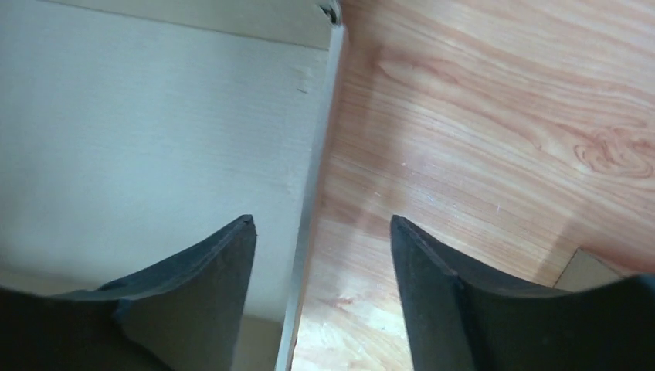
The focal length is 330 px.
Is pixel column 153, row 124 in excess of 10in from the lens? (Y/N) N
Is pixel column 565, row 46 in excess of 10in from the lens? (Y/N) N
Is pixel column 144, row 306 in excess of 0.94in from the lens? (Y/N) Y
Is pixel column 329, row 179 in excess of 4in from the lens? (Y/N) Y
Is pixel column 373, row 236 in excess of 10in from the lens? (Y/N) N
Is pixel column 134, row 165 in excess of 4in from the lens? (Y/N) Y
